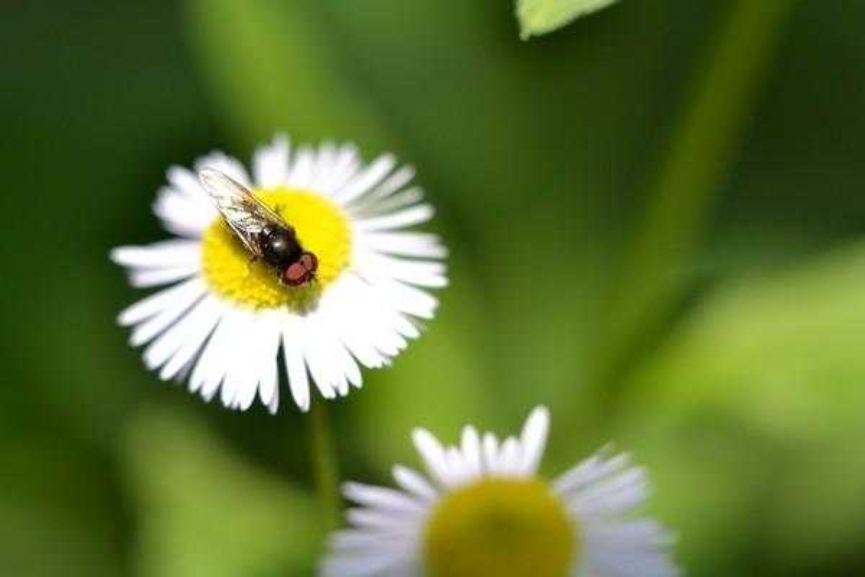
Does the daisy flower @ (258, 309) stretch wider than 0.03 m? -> nope
